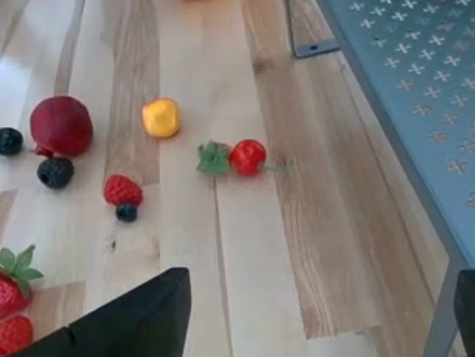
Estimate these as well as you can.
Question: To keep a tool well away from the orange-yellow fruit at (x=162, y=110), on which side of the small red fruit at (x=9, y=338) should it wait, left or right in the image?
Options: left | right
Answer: left

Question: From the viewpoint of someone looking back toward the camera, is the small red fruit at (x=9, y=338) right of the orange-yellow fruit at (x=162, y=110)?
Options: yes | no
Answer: yes

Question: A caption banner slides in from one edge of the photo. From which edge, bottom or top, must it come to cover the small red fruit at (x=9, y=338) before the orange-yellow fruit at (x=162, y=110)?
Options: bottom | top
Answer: bottom

